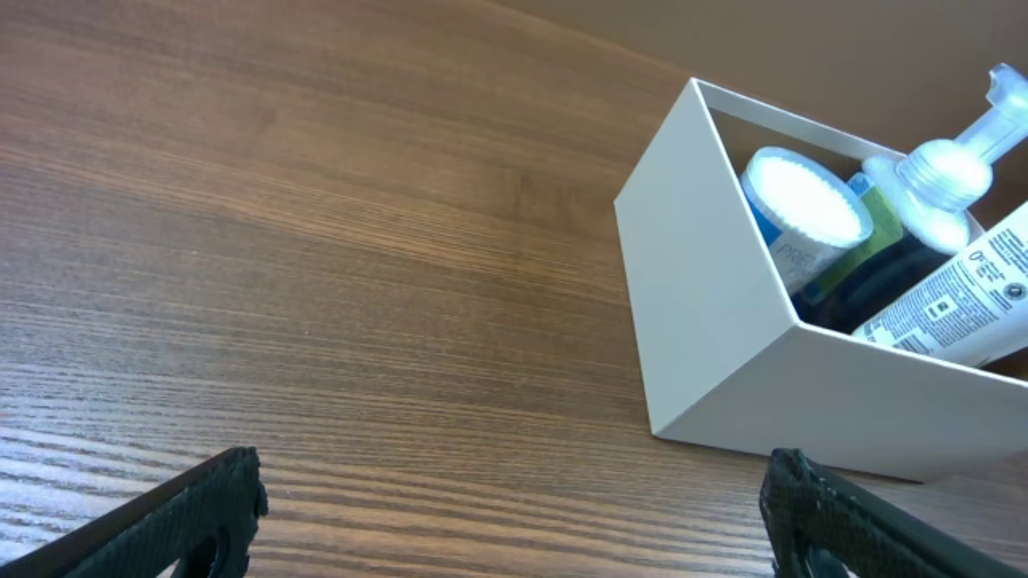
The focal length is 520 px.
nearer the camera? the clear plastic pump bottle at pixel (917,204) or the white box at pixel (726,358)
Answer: Looking at the clear plastic pump bottle at pixel (917,204) and the white box at pixel (726,358), what sits nearer the lens is the white box.
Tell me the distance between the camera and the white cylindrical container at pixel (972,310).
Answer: The distance between the lens and the white cylindrical container at pixel (972,310) is 26.0 cm.
